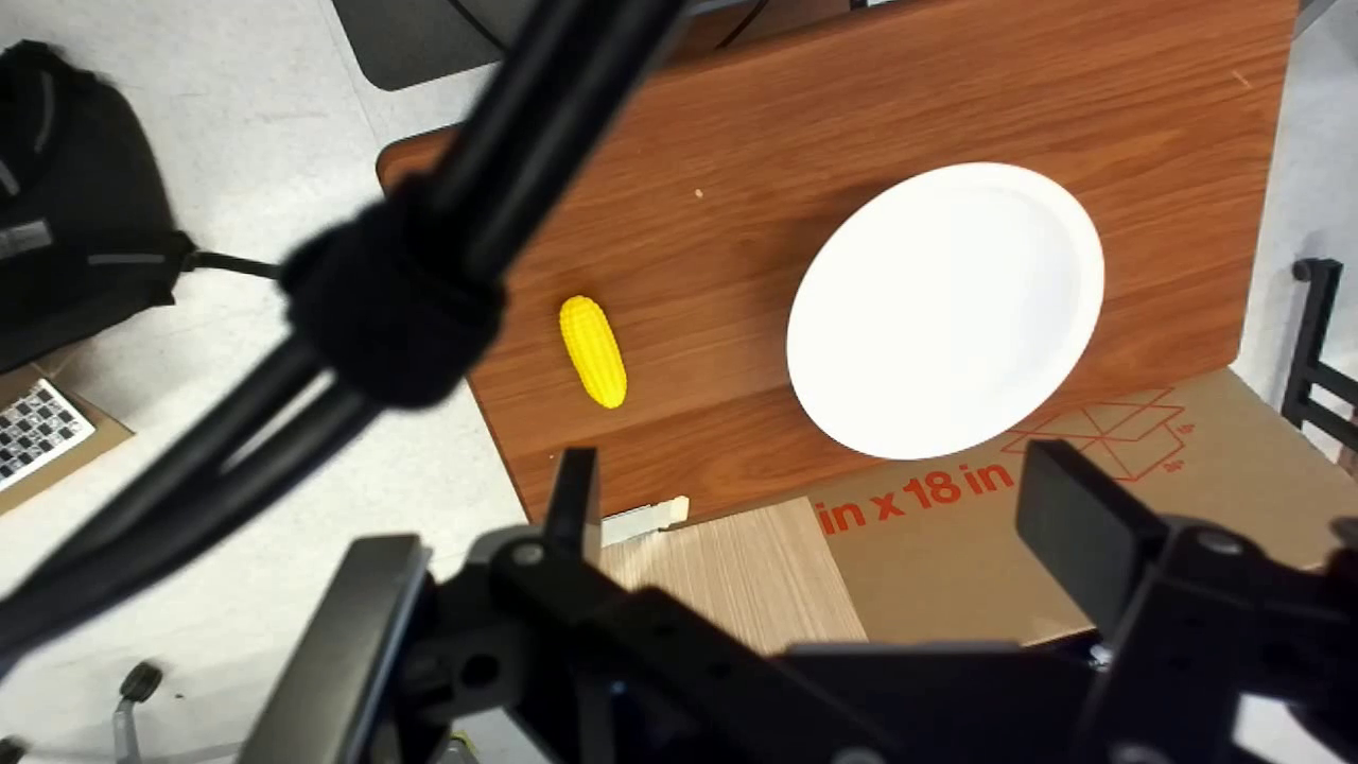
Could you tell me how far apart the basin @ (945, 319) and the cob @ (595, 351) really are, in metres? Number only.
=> 0.260
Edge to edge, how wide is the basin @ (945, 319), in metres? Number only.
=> 0.216
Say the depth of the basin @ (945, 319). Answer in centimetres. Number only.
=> 57.6
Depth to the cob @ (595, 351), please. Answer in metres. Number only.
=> 0.524
